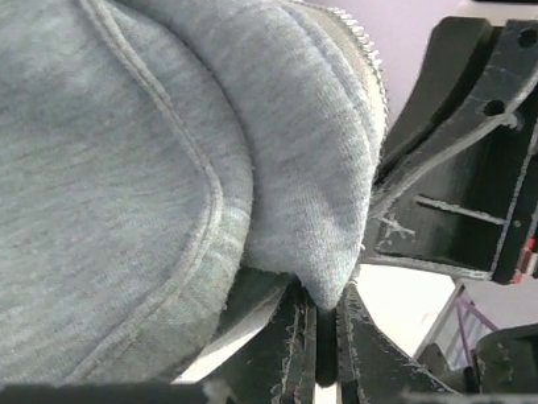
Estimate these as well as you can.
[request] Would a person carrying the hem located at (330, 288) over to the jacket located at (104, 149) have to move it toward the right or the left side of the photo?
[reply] Left
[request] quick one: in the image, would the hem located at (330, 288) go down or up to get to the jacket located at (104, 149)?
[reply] Up
